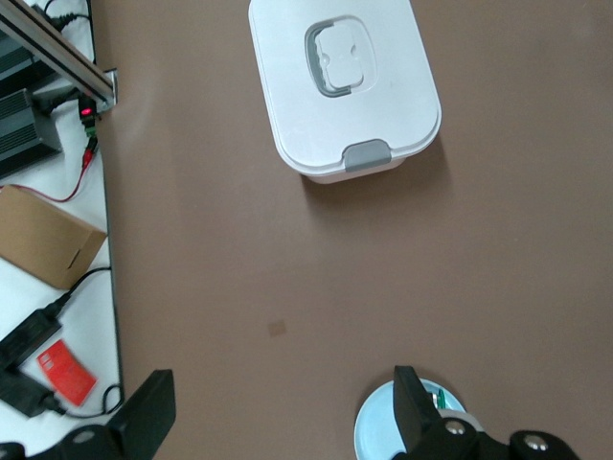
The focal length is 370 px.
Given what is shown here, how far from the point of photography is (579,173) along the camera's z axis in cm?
62.8

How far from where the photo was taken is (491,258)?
621 mm

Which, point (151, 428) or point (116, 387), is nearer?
point (151, 428)

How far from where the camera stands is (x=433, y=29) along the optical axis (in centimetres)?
69.8

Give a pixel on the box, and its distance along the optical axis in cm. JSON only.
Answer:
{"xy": [343, 88], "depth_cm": 53.7}

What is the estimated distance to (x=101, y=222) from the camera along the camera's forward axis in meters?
0.701

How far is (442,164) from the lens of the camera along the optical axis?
2.149 feet

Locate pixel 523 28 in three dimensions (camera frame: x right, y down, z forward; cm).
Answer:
(39.6, -38.1, 68.1)

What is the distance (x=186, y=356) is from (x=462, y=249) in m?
0.511

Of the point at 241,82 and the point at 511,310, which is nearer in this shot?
the point at 511,310

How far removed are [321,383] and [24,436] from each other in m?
0.531

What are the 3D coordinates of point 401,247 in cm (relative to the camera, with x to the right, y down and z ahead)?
(15.9, 2.3, 63.9)

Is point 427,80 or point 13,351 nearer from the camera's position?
point 427,80

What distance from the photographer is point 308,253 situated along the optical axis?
65.3 centimetres

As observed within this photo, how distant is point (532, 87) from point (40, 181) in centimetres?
94.8

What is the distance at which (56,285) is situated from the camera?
65.3cm

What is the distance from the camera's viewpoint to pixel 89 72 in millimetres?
670

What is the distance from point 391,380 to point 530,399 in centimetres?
21.7
